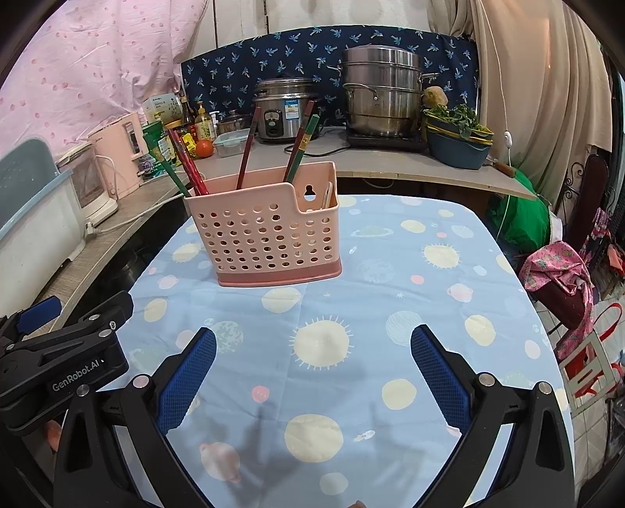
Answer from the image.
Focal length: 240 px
- camera range to the spot at pixel [406, 122] (millimetres): 667
- camera range to the spot at pixel [149, 404] (millimetres): 57
- camera range to the spot at pixel [355, 153] (millimetres): 691
- camera range to the spot at pixel [311, 393] (millimetres): 218
- camera range to the spot at pixel [206, 127] (millimetres): 876
- camera range to the spot at pixel [469, 322] (millimetres): 253
- the spot at pixel [165, 219] z distance from camera (millimetres): 632
- the spot at pixel [149, 404] to the spot at pixel [165, 219] straight line (millimetres): 723
